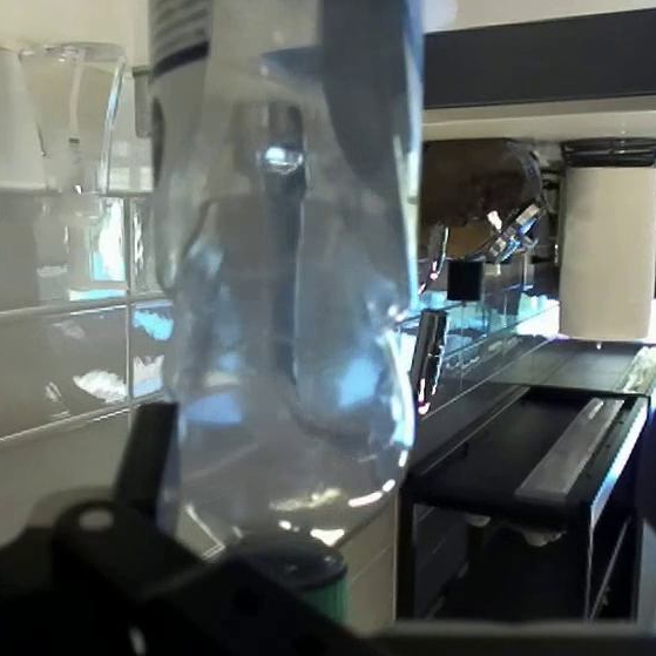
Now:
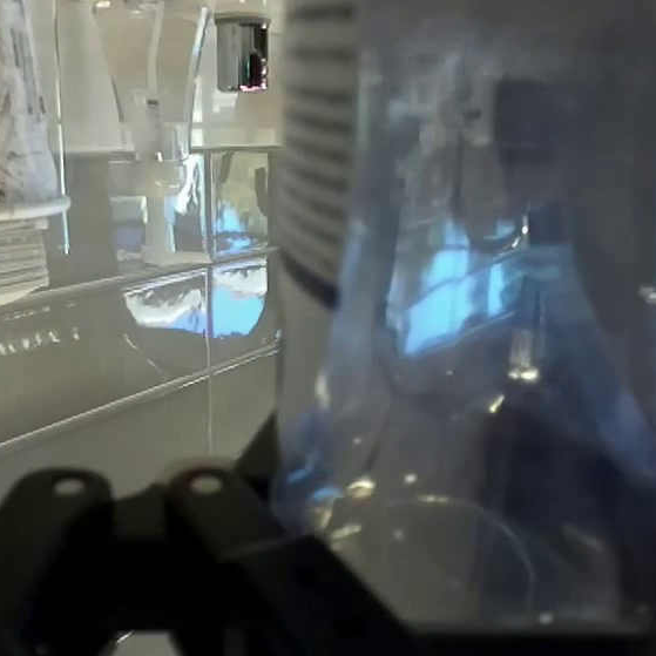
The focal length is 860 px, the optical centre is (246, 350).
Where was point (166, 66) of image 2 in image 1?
[85, 109]
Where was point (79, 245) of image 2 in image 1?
[2, 274]
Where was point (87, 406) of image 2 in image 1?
[10, 429]
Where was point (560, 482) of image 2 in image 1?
moved
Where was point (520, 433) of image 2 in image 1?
moved
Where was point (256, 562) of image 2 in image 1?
on the gripper
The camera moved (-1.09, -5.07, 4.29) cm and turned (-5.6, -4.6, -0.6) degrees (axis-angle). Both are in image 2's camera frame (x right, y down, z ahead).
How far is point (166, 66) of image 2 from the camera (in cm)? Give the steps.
Match in image 1: (85, 109)
Lens distortion: small
Corrected for the turn = (85, 109) rotated by (5.6, 4.6, 0.6) degrees = (155, 18)
Disparity in y = 18 - 66 = -48 px
Pixels from centre = 18 - 350 = -332 px
Depth = (focal length × move down - pixels from centre × move ahead) / disparity = (860 × (-5.07) - (-332) × 4.29) / (-48) = (-4360.2 - (-1424.28)) / (-48) = -2935.92 / (-48) = 61.2 cm
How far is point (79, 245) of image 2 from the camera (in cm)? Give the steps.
Match in image 1: (2, 274)
Lens distortion: small
Corrected for the turn = (2, 274) rotated by (5.6, 4.6, 0.6) degrees = (74, 188)
Disparity in y = 188 - 245 = -57 px
Pixels from centre = 188 - 350 = -162 px
Depth = (focal length × move down - pixels from centre × move ahead) / disparity = (860 × (-5.07) - (-162) × 4.29) / (-57) = (-4360.2 - (-694.98)) / (-57) = -3665.22 / (-57) = 64.3 cm
